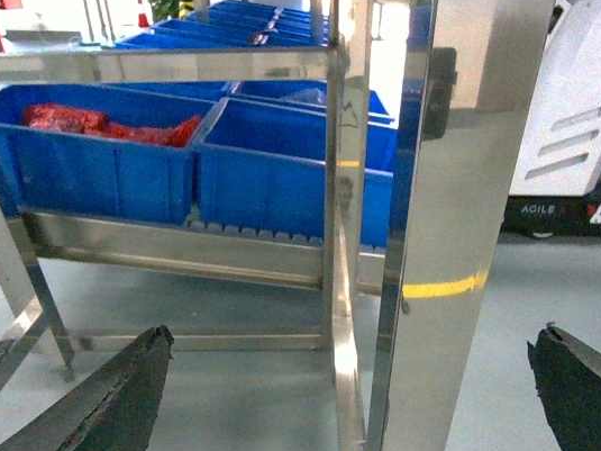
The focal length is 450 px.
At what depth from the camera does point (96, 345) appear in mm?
966

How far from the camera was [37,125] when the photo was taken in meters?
1.020

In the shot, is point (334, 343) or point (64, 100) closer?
point (334, 343)

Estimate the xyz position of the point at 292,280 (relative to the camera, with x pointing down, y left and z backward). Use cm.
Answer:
(11.5, 1.7, -93.4)

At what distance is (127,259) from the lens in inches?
36.31

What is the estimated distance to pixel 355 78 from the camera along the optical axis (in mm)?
649

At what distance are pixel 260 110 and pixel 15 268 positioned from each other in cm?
64.4

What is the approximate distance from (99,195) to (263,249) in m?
0.343

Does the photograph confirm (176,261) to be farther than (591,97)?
No

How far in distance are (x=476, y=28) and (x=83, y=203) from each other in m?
0.913

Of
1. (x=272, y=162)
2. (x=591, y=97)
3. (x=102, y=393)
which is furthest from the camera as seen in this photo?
(x=591, y=97)

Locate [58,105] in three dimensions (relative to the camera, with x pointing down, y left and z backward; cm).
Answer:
(-29.9, 60.0, -113.1)

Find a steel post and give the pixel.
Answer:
(469, 217)

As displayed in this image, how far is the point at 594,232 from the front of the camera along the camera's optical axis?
4.547ft

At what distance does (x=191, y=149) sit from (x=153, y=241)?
0.201 metres

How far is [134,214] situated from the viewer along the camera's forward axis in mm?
921

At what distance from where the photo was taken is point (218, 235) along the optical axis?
0.891 meters

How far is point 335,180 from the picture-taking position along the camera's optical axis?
2.496ft
